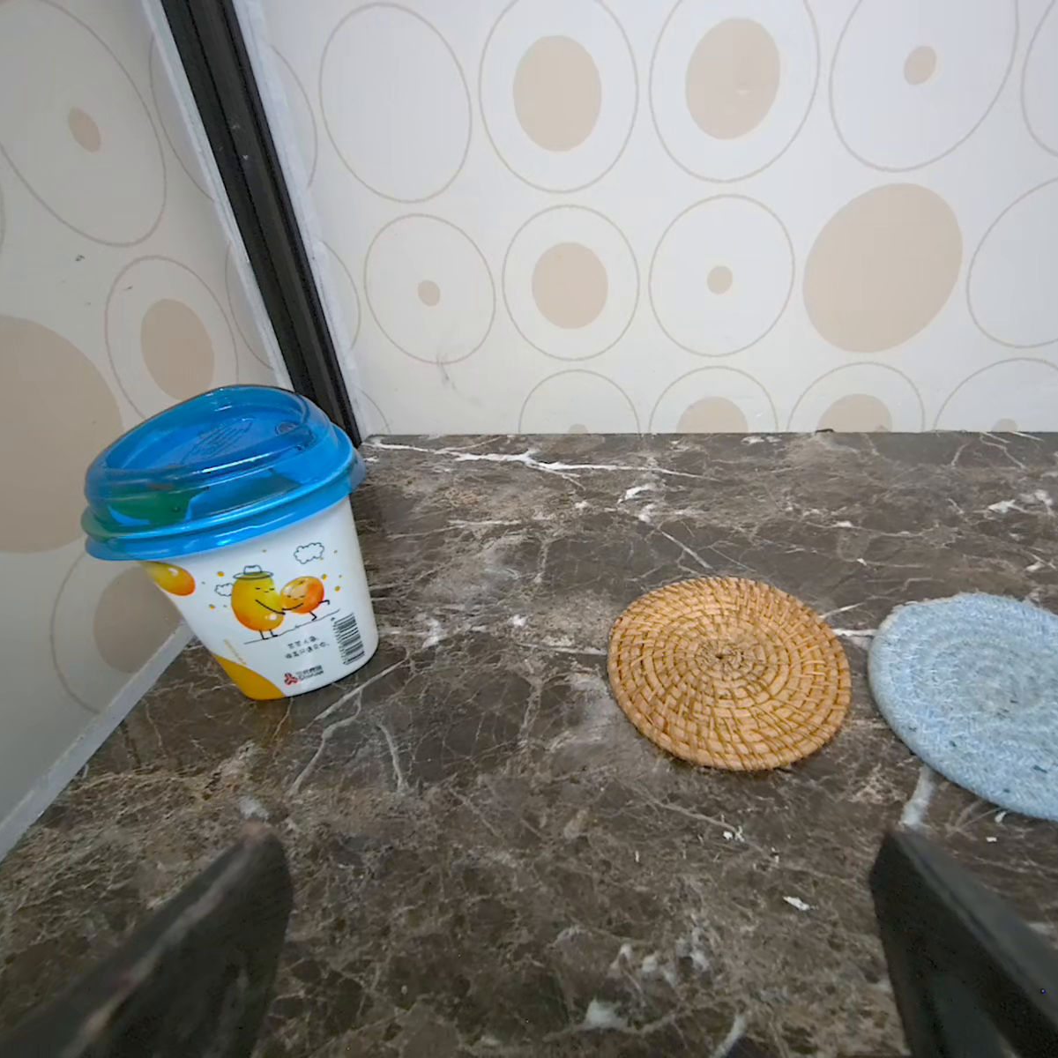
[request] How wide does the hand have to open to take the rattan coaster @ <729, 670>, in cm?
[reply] Around 10.5 centimeters
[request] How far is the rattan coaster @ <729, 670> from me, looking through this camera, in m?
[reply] Around 0.264 meters
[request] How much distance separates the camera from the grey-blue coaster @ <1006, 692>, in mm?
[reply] Around 243 millimeters
